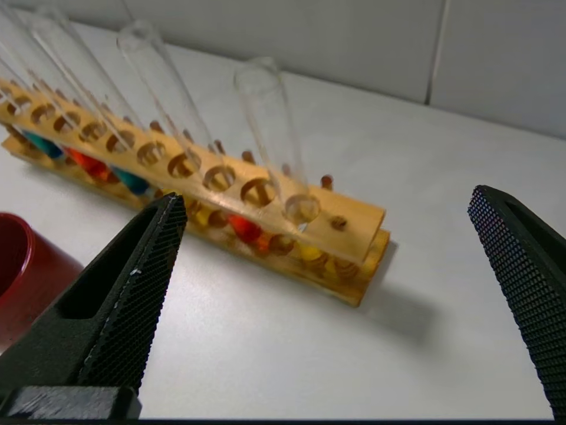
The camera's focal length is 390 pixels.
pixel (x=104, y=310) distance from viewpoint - 3.2 inches
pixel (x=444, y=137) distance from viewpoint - 13.8 inches
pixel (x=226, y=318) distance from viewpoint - 11.4 inches
